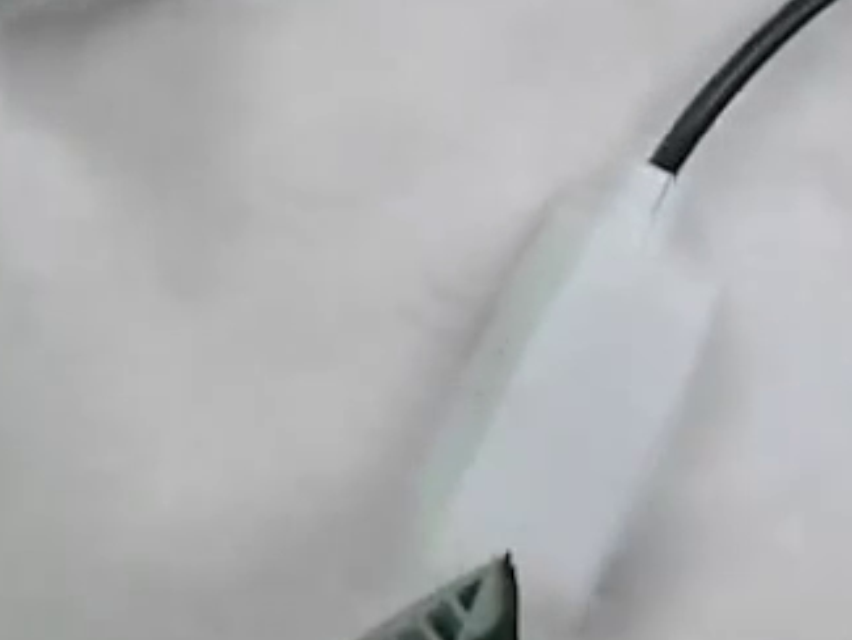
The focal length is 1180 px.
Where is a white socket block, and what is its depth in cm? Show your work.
Position in the image: (575, 386)
Endpoints: (477, 346), (670, 429)
Span in the image = √((670 − 477)² + (429 − 346)²) = 210 px
True span ≈ 3.1 cm
Depth = focal length × true span ÷ span in the image = 1180 × 3.1 ÷ 210 = 17.4 cm
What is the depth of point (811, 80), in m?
0.15
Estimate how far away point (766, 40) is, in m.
0.15
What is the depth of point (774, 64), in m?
0.15
